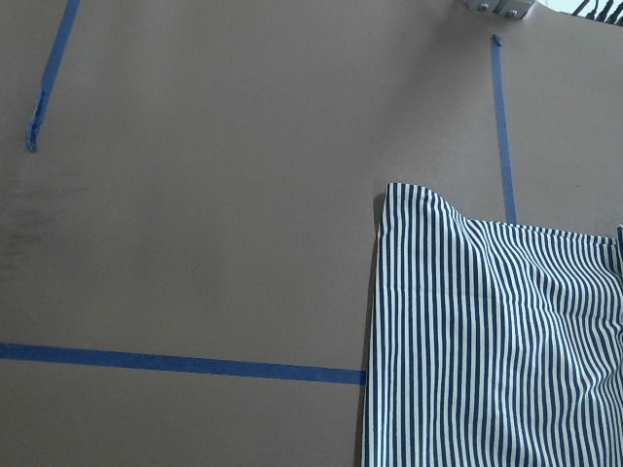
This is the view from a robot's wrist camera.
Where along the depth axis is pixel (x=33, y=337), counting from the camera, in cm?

30.0 cm

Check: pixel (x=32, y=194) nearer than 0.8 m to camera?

Yes

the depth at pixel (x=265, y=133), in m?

0.382 m

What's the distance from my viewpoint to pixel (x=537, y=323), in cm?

36.2 cm

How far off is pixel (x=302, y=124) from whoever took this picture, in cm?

39.2 cm

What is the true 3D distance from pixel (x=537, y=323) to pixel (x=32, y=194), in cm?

39.9 cm

